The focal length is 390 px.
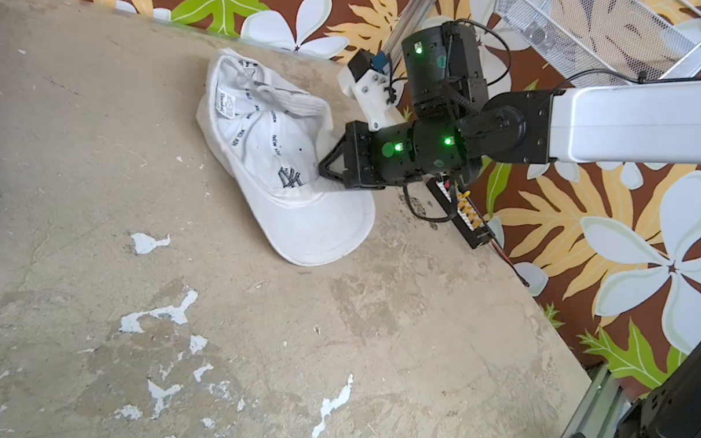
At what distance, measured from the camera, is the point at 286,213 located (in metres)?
0.447

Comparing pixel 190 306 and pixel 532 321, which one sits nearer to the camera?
pixel 190 306

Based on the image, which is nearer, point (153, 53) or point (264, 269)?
point (264, 269)

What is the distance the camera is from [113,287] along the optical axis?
0.326 m

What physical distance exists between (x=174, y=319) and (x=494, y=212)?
0.625 metres

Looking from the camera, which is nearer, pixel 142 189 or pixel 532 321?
pixel 142 189

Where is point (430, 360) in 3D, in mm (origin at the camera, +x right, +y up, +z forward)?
(96, -157, 441)

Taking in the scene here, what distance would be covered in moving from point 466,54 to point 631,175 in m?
0.416

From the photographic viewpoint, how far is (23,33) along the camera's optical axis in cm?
44.2

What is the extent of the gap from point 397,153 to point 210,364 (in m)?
0.257

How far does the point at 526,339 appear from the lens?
0.564 metres

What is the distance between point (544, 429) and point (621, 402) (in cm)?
24.0

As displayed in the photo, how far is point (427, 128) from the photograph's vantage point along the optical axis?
0.388m

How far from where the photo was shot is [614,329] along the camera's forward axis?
2.033 feet

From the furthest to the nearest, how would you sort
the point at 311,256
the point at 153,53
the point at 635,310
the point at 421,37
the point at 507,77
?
the point at 507,77
the point at 635,310
the point at 153,53
the point at 311,256
the point at 421,37

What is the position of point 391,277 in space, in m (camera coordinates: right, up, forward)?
(0.055, -0.072, 0.494)

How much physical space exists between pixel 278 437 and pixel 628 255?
1.973 feet

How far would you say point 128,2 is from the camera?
0.583 meters

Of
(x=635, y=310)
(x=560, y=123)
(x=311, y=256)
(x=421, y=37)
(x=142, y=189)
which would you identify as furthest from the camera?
(x=635, y=310)

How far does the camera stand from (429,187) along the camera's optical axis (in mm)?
684

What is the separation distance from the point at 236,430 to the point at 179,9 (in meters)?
0.564

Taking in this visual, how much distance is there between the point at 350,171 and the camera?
17.00 inches

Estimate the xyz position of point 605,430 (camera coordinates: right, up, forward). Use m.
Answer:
(0.383, -0.298, 0.526)
